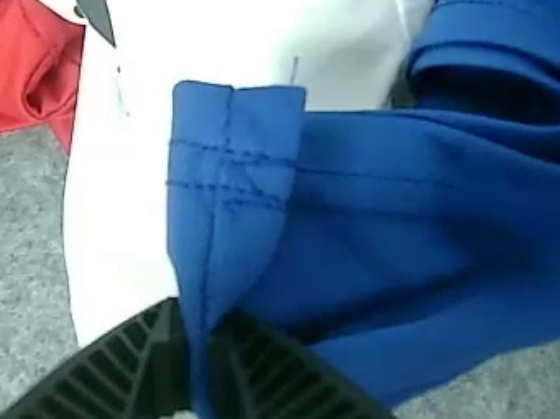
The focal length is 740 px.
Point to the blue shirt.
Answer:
(490, 191)

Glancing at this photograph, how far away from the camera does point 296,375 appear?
4.31 inches

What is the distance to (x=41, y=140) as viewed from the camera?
241mm

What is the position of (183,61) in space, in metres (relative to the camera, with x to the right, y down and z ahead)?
(-0.021, -0.032, 0.160)

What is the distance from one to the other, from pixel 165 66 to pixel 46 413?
0.285 ft

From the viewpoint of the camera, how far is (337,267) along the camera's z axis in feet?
0.489

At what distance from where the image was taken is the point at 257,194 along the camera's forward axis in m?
0.118

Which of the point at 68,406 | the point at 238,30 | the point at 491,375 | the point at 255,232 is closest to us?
the point at 68,406

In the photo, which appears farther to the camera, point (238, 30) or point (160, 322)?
point (238, 30)

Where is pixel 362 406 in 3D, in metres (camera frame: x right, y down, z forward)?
(0.011, 0.026, 0.101)

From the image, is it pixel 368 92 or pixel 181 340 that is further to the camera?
pixel 368 92

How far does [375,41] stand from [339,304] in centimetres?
6.0

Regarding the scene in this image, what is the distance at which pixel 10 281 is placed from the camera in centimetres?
24.6

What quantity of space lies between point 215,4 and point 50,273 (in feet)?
0.416

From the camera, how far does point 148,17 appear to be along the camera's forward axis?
0.158m

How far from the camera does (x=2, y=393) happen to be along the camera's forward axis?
0.249 meters

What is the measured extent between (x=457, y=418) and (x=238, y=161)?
5.79 inches

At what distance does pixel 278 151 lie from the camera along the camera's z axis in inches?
4.61
